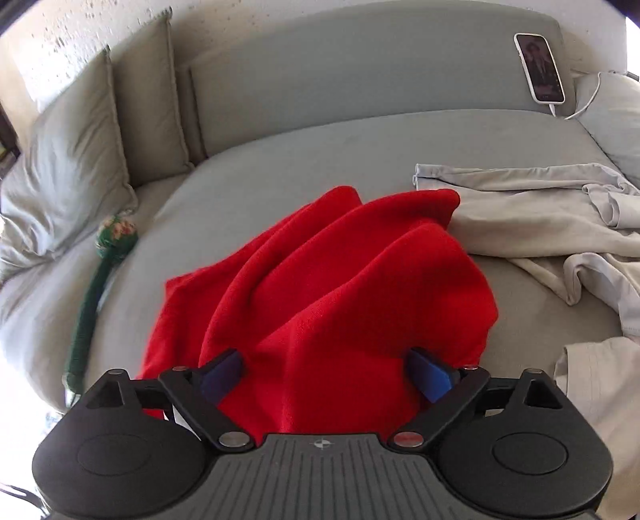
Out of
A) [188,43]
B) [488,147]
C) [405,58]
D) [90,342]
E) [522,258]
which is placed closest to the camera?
[522,258]

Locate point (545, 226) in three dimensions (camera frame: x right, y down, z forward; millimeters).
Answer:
(169, -41, 176)

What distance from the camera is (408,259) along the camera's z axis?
12.4 centimetres

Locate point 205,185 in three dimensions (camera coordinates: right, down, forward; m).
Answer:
(-0.201, -0.162, 0.460)

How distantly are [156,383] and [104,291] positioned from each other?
0.350 metres

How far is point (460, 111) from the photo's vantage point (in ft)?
1.414

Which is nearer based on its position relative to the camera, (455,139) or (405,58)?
(455,139)

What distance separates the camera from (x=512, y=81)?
0.386 meters

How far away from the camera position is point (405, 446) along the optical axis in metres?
0.057

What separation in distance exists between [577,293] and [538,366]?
0.063m

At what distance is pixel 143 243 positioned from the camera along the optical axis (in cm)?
39.0

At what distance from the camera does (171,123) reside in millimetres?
535

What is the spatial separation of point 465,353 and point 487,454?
0.080 meters

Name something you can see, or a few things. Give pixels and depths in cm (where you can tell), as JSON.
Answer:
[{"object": "cushions", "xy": [80, 160]}, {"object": "red garment", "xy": [328, 289]}, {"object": "sofa seat", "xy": [360, 144], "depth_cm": 39.9}]

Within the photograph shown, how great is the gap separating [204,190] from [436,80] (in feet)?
1.541

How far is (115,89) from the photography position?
46.1 cm

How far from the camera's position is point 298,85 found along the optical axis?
0.505 metres

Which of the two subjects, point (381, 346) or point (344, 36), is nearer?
point (381, 346)
